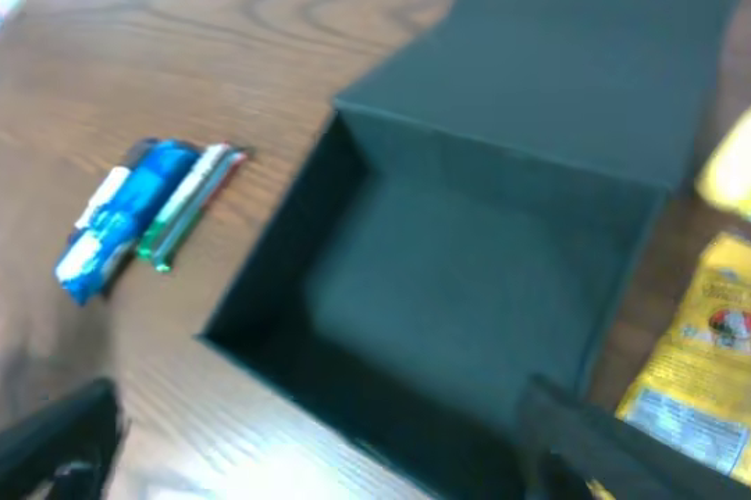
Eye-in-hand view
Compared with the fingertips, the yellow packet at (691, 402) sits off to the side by 18.4 cm right.
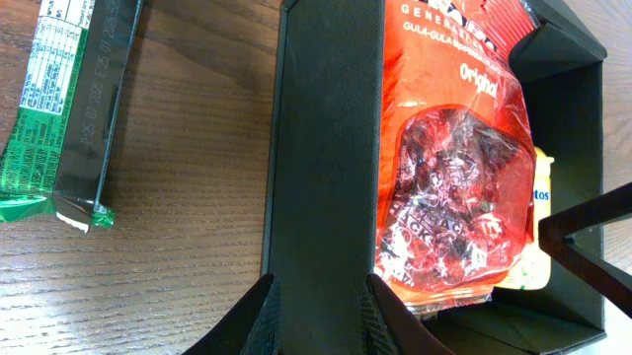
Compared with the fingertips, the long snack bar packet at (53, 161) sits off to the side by 9.1 cm left.
